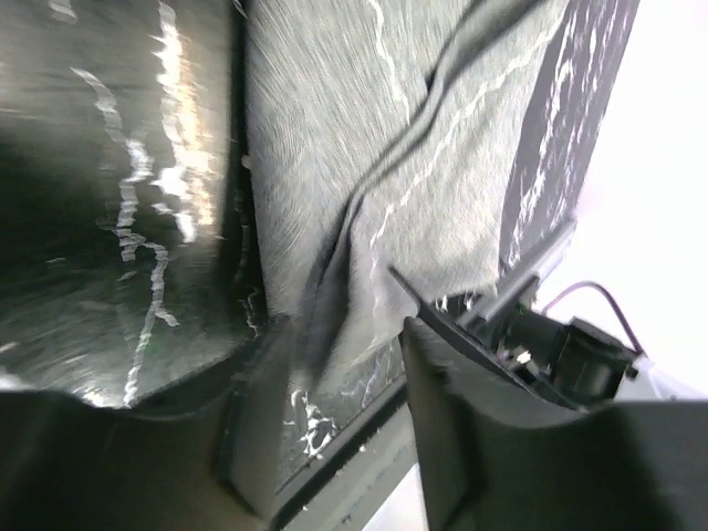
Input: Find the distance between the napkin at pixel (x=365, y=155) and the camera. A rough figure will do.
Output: 193mm.
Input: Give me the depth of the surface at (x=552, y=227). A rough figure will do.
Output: 602mm.
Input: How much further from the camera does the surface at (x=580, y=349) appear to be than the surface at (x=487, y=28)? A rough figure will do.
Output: 237mm.
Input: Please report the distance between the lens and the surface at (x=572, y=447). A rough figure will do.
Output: 46mm.
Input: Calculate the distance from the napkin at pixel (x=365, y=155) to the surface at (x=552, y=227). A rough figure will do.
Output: 491mm.
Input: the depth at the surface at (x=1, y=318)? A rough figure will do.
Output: 111mm.
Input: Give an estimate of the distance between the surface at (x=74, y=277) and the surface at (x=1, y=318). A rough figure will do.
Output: 19mm.
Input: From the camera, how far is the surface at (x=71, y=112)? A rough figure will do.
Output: 107mm.
